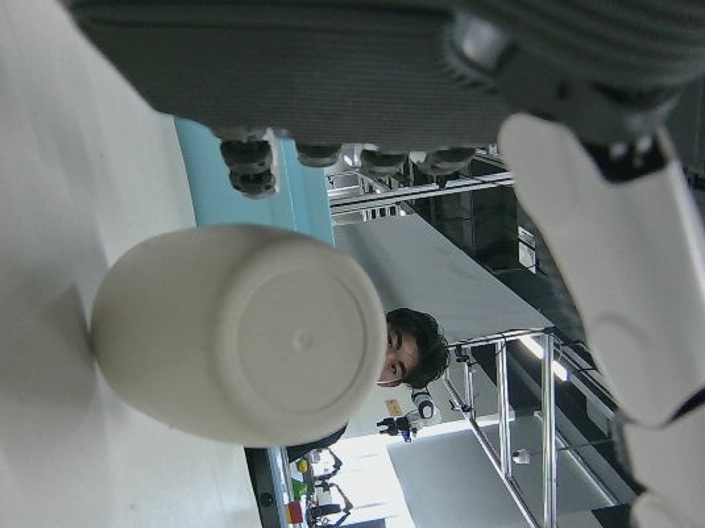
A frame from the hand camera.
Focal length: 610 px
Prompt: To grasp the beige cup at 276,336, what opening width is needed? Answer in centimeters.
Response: About 7.2 cm.

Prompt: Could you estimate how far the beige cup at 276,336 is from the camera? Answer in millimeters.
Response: Depth: 190 mm.

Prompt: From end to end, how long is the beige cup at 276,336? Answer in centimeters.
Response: Maybe 10.6 cm.

